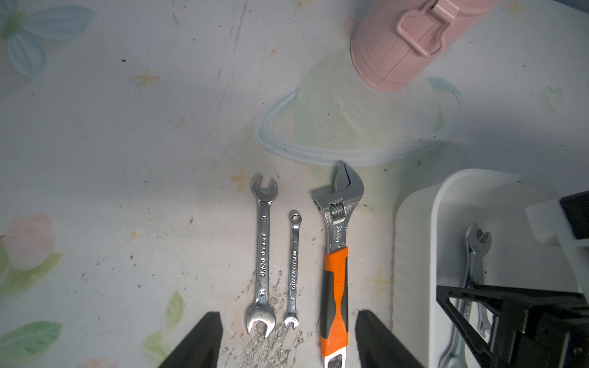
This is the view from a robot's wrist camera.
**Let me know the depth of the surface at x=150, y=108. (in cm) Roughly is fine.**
21 centimetres

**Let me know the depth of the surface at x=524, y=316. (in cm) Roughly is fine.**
15 centimetres

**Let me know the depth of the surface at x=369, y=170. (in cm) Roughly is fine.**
24 centimetres

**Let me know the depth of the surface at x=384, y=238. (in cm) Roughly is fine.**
24 centimetres

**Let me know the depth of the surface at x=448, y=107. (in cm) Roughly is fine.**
27 centimetres

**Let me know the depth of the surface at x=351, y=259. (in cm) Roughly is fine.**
23 centimetres

